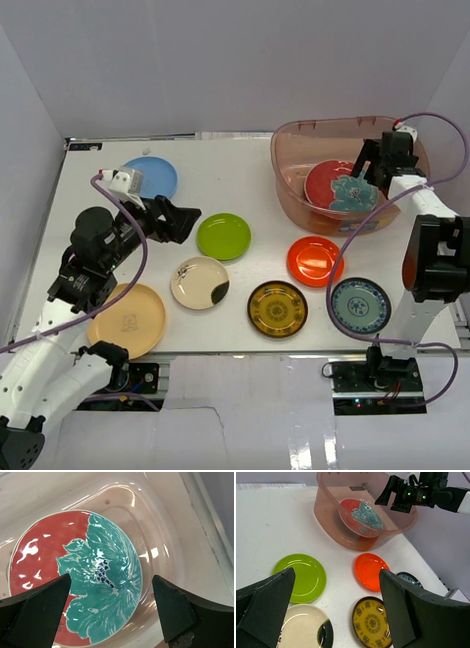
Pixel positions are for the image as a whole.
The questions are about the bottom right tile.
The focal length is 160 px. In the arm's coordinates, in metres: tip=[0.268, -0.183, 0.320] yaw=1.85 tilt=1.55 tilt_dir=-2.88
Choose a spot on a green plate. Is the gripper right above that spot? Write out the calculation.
Green plate: at (303, 577)
Spot straight below the gripper: (289, 631)
Error right in the picture ≈ 0.008 m
Error up in the picture ≈ 0.145 m
Picture right, in the arm's axes = (cos(yaw), sin(yaw)) = (cos(1.85), sin(1.85)) = (-0.276, 0.961)
Picture up, in the arm's axes = (-sin(yaw), cos(yaw)) = (-0.961, -0.276)
Move = error right × picture right + error up × picture up = 0.008 × (-0.276, 0.961) + 0.145 × (-0.961, -0.276) = (-0.142, -0.032) m
New position = tip + move = (0.268, -0.183) + (-0.142, -0.032) = (0.126, -0.215) m
Distance to move = √((-0.142)² + (-0.032)²) = 0.146 m
Lined up (within 0.02 m)? 0.146 ≥ 0.02, so no
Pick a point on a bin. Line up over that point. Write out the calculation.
Bin: at (327, 505)
Spot straight below the gripper: (289, 631)
Error right in the picture ≈ 0.031 m
Error up in the picture ≈ 0.371 m
Picture right, in the arm's axes = (cos(yaw), sin(yaw)) = (cos(1.85), sin(1.85)) = (-0.276, 0.961)
Picture up, in the arm's axes = (-sin(yaw), cos(yaw)) = (-0.961, -0.276)
Move = error right × picture right + error up × picture up = 0.031 × (-0.276, 0.961) + 0.371 × (-0.961, -0.276) = (-0.365, -0.073) m
New position = tip + move = (0.268, -0.183) + (-0.365, -0.073) = (-0.097, -0.256) m
Distance to move = √((-0.365)² + (-0.073)²) = 0.372 m
Lined up before the move (within 0.02 m)? 0.372 ≥ 0.02, so no
